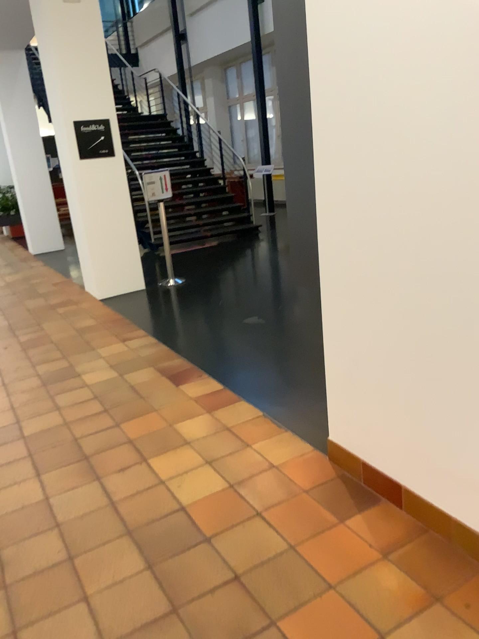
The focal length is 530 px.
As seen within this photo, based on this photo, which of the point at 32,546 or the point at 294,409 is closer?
the point at 32,546

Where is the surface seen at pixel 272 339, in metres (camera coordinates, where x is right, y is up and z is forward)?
(0.27, -0.22, 4.35)

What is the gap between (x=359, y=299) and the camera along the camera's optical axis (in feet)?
7.06

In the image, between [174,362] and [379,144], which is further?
[174,362]

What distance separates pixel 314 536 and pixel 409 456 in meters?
0.49

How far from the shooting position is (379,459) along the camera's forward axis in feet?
7.50

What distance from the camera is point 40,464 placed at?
2.87m

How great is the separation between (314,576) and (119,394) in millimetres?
2078

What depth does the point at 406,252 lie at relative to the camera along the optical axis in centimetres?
186

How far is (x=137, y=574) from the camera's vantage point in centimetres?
204

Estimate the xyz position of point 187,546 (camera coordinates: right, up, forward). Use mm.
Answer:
(-208, -949, 2152)

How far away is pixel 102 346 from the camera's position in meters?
4.61

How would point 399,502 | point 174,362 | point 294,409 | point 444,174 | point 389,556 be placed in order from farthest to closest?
point 174,362, point 294,409, point 399,502, point 389,556, point 444,174

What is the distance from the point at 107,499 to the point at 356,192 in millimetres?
1779

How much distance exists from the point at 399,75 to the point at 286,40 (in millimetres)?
646

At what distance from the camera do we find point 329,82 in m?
2.00

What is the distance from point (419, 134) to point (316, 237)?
0.67 meters

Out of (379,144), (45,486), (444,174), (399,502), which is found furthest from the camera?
(45,486)

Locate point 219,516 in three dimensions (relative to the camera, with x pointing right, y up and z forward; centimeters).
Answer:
(-8, -89, 230)

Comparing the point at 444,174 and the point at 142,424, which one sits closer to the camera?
the point at 444,174

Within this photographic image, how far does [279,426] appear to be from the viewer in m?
3.00

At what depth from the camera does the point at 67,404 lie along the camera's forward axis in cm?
358

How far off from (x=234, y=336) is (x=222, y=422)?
1446 millimetres
